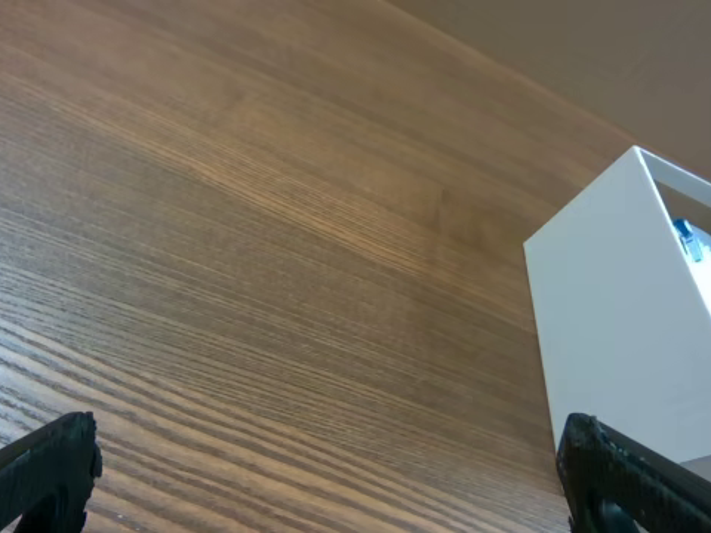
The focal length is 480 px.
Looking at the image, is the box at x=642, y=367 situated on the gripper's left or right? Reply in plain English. Going by the photo, right.
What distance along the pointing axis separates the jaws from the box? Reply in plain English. Estimated 115 mm.
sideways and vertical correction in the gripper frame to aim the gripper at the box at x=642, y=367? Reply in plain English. It's 150 mm right and 73 mm down.
